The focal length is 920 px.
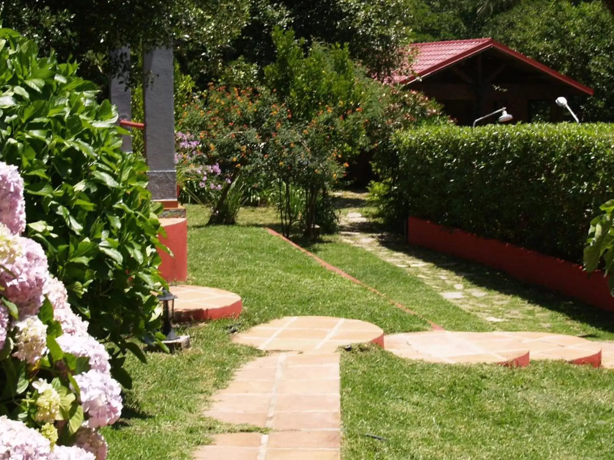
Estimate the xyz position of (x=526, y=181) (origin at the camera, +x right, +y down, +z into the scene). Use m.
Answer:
(2.95, -0.65, 12.27)

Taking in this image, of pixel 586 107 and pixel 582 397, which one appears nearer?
pixel 582 397

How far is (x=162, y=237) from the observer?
17.9 ft

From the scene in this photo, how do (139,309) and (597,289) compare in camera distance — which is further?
(597,289)

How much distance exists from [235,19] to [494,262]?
5.60 meters

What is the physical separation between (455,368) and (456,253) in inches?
319

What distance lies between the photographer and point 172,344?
6.58 meters

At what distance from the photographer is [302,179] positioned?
14804mm

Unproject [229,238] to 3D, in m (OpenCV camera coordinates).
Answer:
(-1.08, 0.12, 12.84)

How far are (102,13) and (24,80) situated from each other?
11.9 feet

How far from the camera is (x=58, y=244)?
3846 mm

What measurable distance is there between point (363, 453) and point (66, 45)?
163 inches

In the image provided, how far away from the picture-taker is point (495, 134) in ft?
42.8

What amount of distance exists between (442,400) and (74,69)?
3.10 metres

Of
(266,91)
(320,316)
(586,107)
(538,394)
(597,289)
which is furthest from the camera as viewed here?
(586,107)

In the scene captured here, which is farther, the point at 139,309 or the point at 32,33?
the point at 32,33

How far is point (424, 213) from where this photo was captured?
1589 centimetres

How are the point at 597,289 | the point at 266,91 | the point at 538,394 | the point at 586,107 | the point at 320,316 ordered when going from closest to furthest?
the point at 538,394 < the point at 320,316 < the point at 597,289 < the point at 266,91 < the point at 586,107

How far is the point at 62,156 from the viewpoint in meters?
3.86

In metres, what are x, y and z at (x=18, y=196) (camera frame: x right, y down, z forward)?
(-0.78, -0.09, 2.47)

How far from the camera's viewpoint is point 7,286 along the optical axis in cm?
231

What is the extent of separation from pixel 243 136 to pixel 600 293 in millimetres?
6912

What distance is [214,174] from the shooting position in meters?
16.6
